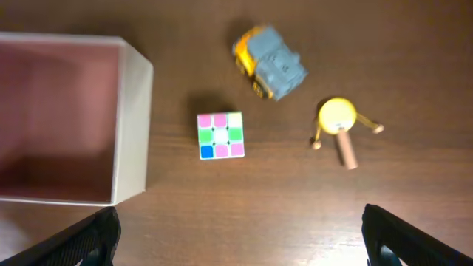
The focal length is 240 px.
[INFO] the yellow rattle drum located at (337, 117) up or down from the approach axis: Down.
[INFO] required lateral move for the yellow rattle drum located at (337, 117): Right.
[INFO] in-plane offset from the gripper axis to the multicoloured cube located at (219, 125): Left 2.1 centimetres, then down 4.8 centimetres.
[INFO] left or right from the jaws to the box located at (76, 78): Left.
